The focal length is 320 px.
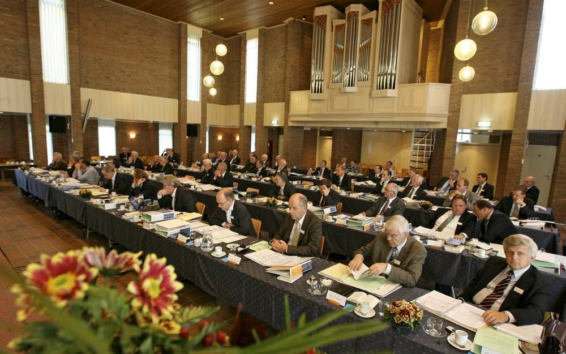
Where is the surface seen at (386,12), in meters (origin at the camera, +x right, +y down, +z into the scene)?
(3.52, -5.59, 10.87)

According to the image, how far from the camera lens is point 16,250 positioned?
18.1 ft

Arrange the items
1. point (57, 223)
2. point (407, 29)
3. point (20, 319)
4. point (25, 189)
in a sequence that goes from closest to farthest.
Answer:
point (20, 319)
point (57, 223)
point (25, 189)
point (407, 29)

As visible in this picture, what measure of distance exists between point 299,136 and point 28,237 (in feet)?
35.6

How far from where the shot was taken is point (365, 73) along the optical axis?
1157 centimetres

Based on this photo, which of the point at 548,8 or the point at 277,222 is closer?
the point at 277,222

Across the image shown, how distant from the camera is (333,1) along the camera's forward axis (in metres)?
12.0

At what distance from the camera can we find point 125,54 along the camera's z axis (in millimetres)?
14078

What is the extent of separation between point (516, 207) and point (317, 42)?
9440 millimetres

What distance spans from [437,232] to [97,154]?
14.9 metres

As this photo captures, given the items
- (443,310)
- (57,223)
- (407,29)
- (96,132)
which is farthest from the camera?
(96,132)

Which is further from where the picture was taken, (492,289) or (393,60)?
(393,60)

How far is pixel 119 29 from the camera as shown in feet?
45.1

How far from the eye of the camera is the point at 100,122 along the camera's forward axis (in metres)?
14.6

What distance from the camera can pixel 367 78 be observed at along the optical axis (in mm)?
11531

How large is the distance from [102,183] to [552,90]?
12.8 metres

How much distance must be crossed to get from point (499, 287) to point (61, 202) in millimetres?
7760

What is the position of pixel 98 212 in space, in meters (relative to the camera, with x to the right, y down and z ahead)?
(-3.09, 0.59, 5.35)

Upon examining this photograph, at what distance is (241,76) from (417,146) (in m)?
9.45

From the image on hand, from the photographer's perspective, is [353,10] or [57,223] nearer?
[57,223]

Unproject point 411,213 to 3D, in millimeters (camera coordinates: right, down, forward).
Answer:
(2572, 735, 6371)

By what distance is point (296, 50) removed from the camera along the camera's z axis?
46.5ft

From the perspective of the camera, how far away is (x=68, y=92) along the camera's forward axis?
12.4m
